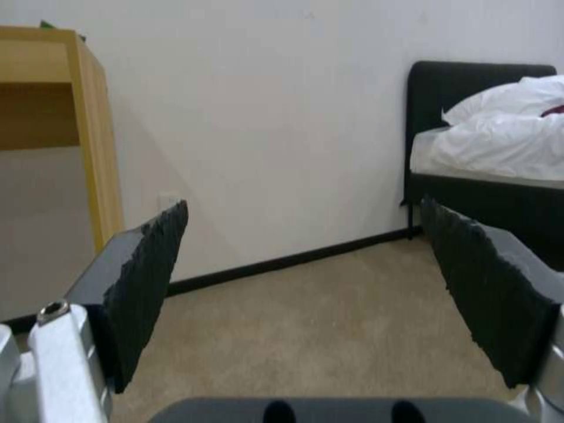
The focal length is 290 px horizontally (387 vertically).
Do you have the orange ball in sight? No
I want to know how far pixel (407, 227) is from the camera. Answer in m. 1.92 metres
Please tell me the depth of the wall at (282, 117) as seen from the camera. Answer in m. 1.52 metres
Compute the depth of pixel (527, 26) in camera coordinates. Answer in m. 2.12 metres
